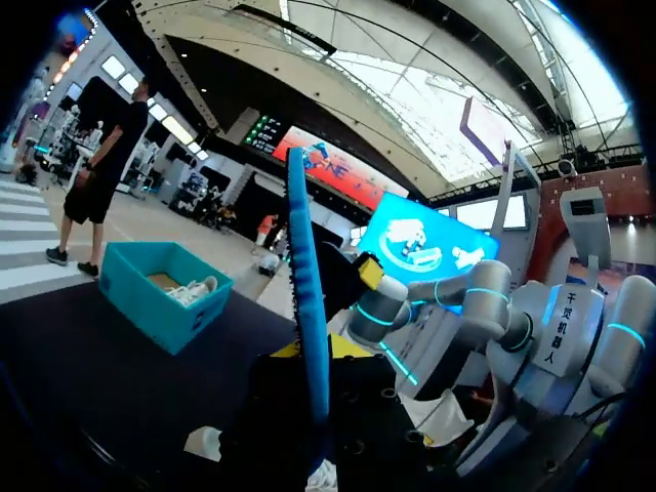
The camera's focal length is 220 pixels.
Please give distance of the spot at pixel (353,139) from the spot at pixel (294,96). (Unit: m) 2.424 m.
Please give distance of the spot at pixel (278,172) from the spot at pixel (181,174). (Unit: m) 3.523 m.
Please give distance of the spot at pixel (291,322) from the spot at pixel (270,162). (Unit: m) 7.549 m.
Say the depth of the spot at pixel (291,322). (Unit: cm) 103.4 cm.
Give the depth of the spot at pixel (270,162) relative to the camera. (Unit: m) 7.373 m.
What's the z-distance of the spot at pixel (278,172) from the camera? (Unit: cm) 746.0 cm.
